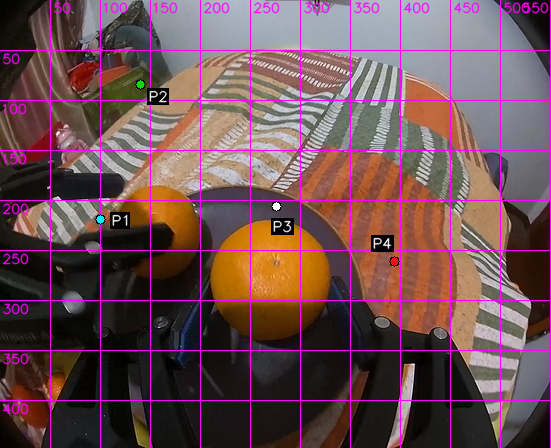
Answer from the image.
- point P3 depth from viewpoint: 15.5 centimeters
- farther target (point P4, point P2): Point P2
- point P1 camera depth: 19.5 centimeters
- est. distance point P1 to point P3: 20.9 centimeters
